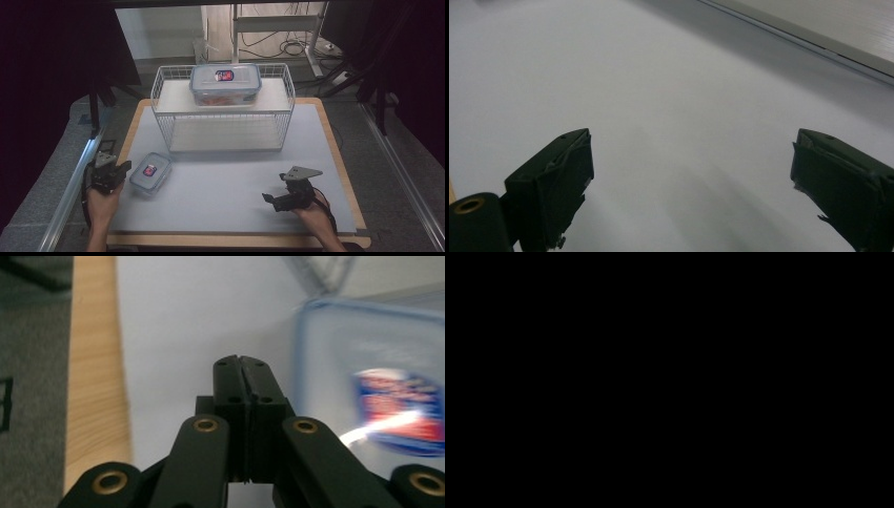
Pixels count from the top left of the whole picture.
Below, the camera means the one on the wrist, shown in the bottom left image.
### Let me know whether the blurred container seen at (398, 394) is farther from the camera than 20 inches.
Nope

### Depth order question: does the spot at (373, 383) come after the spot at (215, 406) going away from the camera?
Yep

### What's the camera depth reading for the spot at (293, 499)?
2.9 inches

